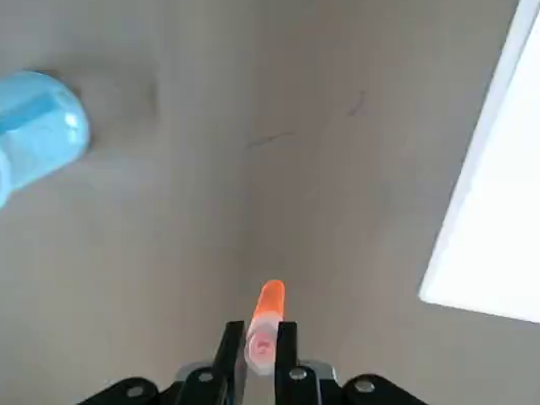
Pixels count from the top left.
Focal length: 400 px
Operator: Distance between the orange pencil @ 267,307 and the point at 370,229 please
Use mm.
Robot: Just about 190 millimetres.
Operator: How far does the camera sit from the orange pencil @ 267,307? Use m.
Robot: Estimated at 0.175 metres.
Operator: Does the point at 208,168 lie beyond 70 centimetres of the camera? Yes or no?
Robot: No
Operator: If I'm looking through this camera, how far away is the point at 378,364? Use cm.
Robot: Approximately 41.2 centimetres.
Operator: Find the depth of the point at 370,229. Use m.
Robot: Maybe 0.342 metres.
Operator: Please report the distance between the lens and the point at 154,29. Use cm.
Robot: The depth is 30.0 centimetres.
